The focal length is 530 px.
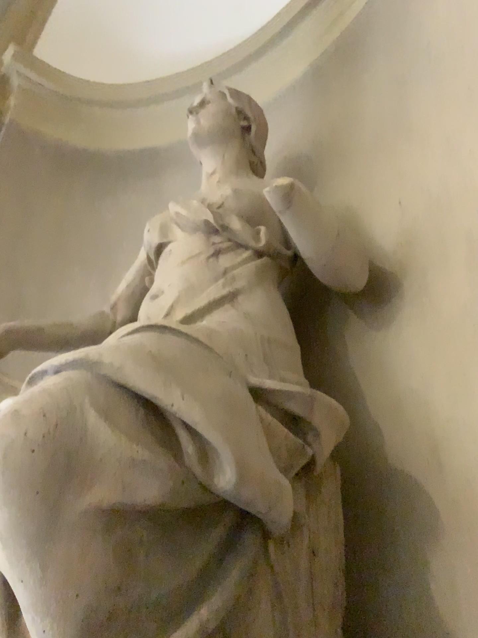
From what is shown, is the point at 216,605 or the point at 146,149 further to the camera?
the point at 146,149

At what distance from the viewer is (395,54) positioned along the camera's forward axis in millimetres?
2469

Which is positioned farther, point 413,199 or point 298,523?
point 413,199

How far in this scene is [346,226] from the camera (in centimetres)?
201

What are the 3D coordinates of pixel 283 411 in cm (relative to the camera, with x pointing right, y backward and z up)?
(12, -143, -25)

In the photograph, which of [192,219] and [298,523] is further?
[192,219]

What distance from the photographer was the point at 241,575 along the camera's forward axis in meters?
1.24

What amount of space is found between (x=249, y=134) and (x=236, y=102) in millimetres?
166

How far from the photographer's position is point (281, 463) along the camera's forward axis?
1386 millimetres

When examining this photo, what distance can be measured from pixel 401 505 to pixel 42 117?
3517 millimetres

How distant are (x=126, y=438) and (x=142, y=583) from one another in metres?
0.29

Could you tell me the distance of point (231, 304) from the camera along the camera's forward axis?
178cm

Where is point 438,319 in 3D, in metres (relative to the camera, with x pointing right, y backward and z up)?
(0.67, -1.81, -0.01)

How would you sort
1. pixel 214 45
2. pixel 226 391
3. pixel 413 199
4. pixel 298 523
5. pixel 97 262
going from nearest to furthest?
1. pixel 226 391
2. pixel 298 523
3. pixel 413 199
4. pixel 97 262
5. pixel 214 45

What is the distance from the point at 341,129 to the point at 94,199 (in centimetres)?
177

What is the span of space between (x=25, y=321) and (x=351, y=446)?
6.55 feet

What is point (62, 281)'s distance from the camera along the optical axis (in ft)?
10.9

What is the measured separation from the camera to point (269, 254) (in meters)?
2.11

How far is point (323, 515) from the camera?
5.17 ft

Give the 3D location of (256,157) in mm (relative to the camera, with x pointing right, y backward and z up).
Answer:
(81, -2623, 786)

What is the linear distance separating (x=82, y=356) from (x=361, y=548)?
1.20 m

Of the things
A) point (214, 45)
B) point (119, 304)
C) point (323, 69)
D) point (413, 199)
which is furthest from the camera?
point (214, 45)

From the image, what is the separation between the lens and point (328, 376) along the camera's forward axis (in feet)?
7.25
